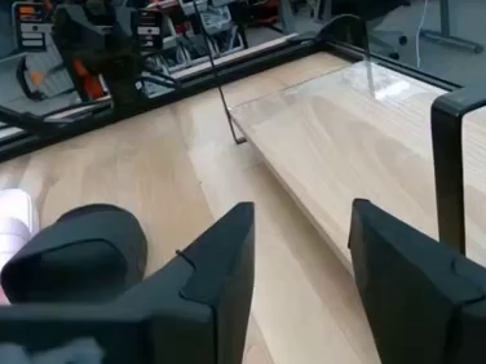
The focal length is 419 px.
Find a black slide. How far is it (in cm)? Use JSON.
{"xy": [78, 249], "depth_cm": 33.0}
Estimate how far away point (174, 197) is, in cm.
45.6
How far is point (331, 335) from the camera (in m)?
0.260
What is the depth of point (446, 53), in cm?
286.2
